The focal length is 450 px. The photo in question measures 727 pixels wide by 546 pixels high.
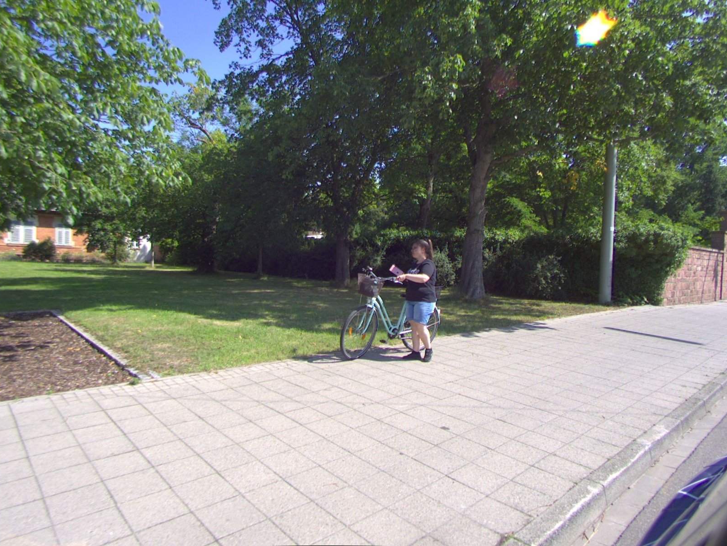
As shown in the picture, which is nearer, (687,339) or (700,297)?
(687,339)

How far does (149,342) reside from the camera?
237 inches

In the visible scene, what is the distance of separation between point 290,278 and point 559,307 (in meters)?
13.7

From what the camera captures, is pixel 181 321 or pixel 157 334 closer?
pixel 157 334

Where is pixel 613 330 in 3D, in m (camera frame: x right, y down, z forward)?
(4.83, 1.07, 9.18)

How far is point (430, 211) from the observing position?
3720cm

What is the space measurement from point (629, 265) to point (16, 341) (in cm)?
1567

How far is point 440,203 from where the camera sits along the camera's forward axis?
3233cm

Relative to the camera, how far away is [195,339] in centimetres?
641

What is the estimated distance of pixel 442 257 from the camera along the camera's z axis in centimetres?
1812

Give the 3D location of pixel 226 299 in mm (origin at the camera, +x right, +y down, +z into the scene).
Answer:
(-3625, 660, 11713)

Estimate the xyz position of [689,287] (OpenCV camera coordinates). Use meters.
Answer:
(11.51, 0.49, 16.92)

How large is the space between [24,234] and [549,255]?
44.6m

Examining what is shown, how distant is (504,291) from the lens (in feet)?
53.8

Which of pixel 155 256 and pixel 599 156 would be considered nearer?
pixel 599 156

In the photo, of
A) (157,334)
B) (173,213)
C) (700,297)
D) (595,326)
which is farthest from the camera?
(173,213)

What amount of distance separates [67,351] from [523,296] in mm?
13680

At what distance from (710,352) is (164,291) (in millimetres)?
12980

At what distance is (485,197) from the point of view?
1083 inches

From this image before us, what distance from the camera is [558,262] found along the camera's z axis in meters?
16.2

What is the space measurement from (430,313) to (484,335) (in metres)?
2.55

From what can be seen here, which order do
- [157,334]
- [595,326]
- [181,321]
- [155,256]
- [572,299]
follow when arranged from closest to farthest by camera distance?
[157,334], [181,321], [595,326], [572,299], [155,256]

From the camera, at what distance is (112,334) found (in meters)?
6.36
